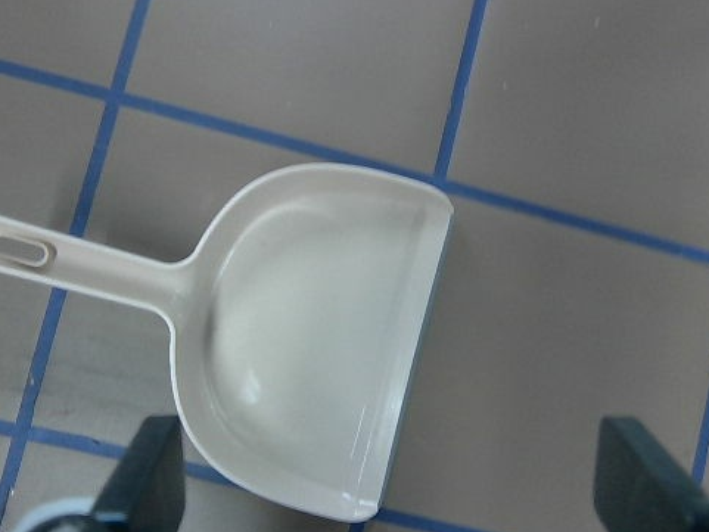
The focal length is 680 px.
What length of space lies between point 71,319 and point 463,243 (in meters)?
0.283

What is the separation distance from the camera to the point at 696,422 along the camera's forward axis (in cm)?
51.0

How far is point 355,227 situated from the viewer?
498 millimetres

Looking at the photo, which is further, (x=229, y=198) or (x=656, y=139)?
(x=656, y=139)

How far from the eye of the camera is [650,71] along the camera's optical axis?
1.769 ft

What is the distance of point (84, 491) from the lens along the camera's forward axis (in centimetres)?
45.0

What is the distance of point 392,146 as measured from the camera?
506mm

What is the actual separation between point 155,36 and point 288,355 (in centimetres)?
25.2

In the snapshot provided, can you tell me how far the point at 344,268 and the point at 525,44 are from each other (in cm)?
22.4

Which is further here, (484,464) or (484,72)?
(484,72)

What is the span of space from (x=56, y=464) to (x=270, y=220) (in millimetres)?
222

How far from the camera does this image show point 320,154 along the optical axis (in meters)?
0.501

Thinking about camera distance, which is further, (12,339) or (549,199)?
(549,199)

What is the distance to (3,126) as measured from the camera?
0.476 meters

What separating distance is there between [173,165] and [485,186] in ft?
0.752

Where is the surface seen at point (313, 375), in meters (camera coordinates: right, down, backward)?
(-0.029, 0.077, -0.482)

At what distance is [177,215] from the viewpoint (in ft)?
1.591

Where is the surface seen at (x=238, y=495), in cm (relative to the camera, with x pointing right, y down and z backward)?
(-8.0, 15.8, -46.3)

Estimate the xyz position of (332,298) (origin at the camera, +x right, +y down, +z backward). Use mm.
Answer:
(-16, 23, -488)

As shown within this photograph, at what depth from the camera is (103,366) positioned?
0.463 m

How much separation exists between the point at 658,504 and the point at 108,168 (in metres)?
0.445
